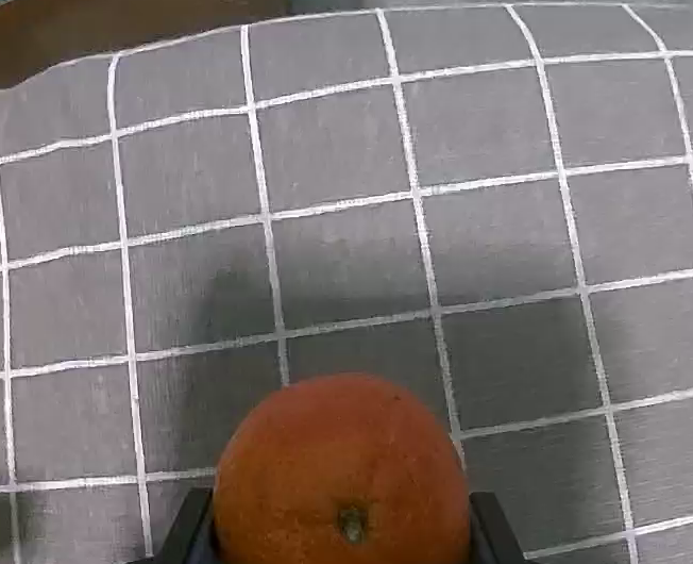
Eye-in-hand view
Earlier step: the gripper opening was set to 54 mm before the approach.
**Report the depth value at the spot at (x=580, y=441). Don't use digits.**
fifteen centimetres

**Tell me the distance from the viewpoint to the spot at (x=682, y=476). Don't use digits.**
fifteen centimetres

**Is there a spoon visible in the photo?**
No, there is no spoon in view.

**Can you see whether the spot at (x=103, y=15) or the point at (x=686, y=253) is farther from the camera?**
the spot at (x=103, y=15)

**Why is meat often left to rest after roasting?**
Resting helps the meat keep more of its juices when it is sliced.

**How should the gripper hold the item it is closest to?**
Gently, without squeezing or bruising it.

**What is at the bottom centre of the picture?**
An orange-coloured citrus fruit.

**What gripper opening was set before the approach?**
54 mm

